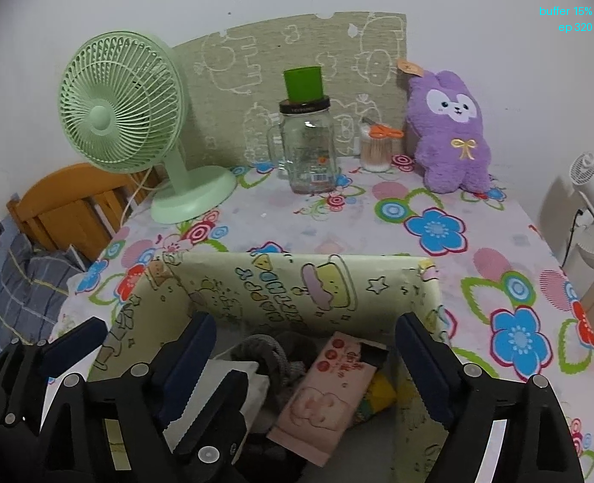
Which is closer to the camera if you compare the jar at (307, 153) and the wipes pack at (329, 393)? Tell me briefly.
That's the wipes pack.

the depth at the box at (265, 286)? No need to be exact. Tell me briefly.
Its depth is about 17 centimeters.

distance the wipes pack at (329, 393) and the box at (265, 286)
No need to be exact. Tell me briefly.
Estimated: 8 centimeters.

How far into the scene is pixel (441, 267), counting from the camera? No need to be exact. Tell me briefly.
Estimated at 25 centimeters.

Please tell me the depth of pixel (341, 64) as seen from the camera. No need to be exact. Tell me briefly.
The camera is 38 centimeters from pixel (341, 64).

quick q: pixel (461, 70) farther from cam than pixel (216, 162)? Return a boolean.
False

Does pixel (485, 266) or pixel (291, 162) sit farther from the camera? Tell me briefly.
Pixel (291, 162), I'd say.

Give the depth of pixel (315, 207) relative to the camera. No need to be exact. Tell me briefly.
Looks like 37 centimeters.

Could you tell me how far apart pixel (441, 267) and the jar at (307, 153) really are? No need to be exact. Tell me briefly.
23 centimeters or so.

